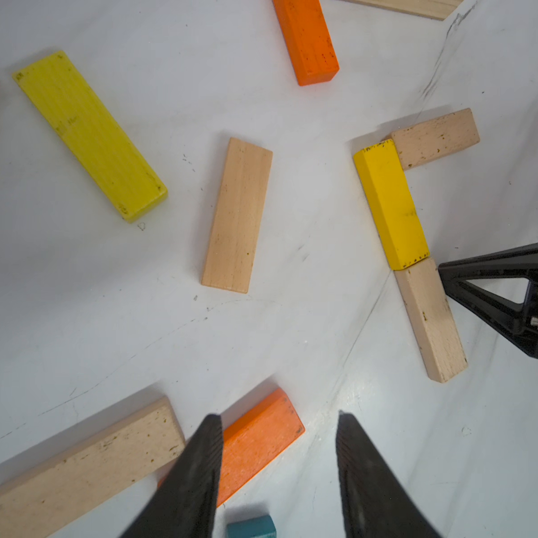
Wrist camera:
Ignoring sideways offset, the yellow stem block at (65,99) is ahead of the fingertips along the gripper's pointing direction by 4.7 in.
From the lens, the orange block at (301,21) is about 8.3 in away.
From the end effector fingertips to the broad beige block at (432,322) it is 7.1 in.
The left/right displacement of the orange block at (301,21) relative to the tool tip is 0.6 in to the right.
The left-right offset of the yellow stem block at (65,99) with respect to the end effector is 4.5 in to the left.
